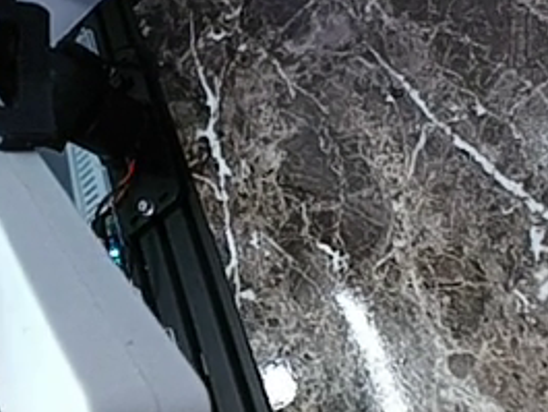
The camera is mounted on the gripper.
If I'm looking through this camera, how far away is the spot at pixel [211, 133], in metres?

~0.590 metres.

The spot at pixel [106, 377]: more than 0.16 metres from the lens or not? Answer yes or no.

No.

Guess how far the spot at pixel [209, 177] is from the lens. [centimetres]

~57.4 centimetres.

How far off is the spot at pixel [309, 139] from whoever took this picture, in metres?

~0.527 metres.

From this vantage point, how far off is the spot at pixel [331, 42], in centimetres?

~54.4 centimetres.

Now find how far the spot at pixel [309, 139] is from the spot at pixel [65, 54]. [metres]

~0.202 metres.

